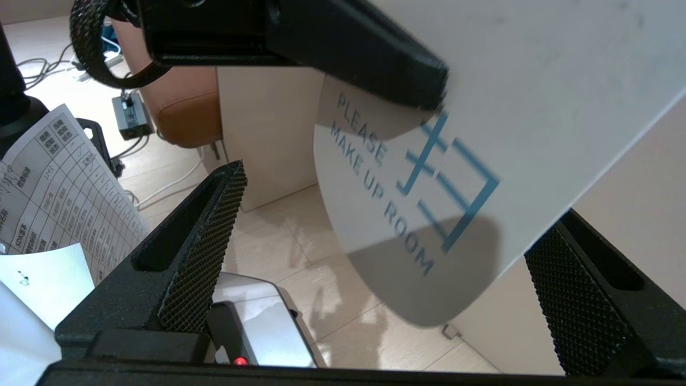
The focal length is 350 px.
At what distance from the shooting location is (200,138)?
2.841 feet

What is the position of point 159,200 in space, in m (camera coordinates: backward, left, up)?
(-1.149, 0.608, -0.022)

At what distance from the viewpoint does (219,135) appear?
0.89 m

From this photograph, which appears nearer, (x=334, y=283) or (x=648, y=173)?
(x=648, y=173)

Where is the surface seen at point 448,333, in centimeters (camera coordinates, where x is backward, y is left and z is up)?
(-85.3, -26.1, -34.6)

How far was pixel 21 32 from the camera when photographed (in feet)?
5.62

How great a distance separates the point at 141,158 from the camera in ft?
4.14

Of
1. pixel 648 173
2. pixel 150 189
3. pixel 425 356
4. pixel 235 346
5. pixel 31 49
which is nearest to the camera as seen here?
pixel 648 173

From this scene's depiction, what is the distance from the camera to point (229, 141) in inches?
35.49

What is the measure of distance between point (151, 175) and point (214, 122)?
0.51 meters

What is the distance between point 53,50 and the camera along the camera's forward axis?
1.63 m

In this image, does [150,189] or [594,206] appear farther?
[150,189]

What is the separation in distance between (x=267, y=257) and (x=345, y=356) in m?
0.36

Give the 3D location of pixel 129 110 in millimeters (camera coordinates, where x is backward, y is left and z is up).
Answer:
(-1350, 832, 327)

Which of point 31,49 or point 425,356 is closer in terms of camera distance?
point 425,356

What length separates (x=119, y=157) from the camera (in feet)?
4.11

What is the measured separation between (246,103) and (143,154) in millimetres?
660

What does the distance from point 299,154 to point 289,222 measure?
8.45 inches

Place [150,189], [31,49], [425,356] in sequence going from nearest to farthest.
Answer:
[425,356]
[150,189]
[31,49]

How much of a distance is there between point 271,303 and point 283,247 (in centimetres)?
32.5

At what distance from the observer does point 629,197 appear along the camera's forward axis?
40.3 cm

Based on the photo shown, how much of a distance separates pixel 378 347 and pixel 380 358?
2.6 cm

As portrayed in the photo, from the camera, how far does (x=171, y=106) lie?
2.564 ft
